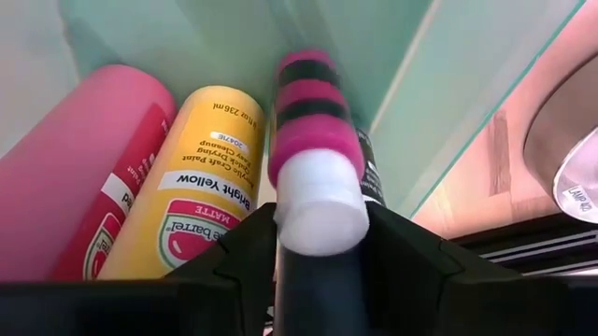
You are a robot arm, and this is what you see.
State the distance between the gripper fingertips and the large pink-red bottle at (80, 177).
The fingertips are 8.9 cm from the large pink-red bottle at (80, 177).
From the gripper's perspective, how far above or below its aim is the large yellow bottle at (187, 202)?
You need 0.7 cm up.
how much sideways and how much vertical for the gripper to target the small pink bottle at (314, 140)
You'd go 0.5 cm to the left and 3.0 cm up.
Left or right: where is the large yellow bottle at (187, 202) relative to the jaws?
Left for the large yellow bottle at (187, 202).
